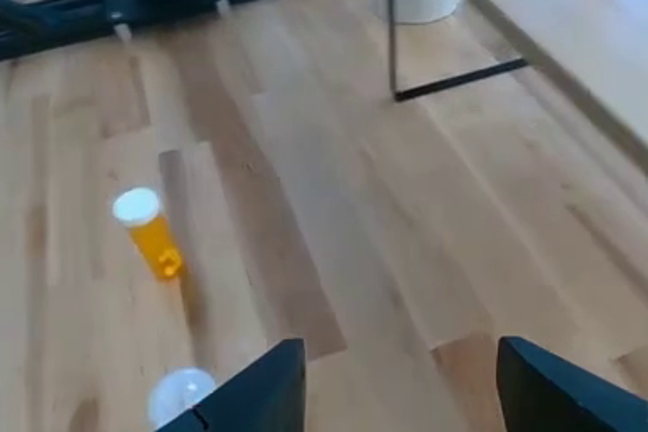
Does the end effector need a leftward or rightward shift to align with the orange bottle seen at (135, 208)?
Left
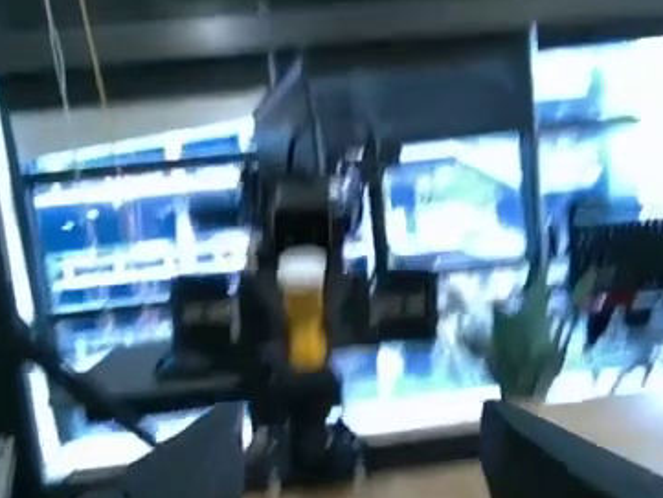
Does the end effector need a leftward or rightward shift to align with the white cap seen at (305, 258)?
Left
